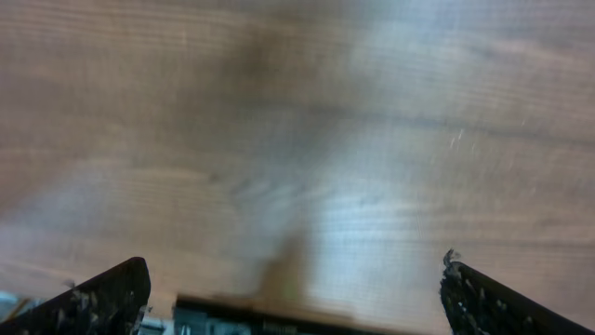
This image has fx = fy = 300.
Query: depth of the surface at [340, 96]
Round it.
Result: ~11 inches.
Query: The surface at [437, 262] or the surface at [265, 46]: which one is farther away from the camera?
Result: The surface at [437, 262].
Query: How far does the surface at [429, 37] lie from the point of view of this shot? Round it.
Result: ~10 inches.
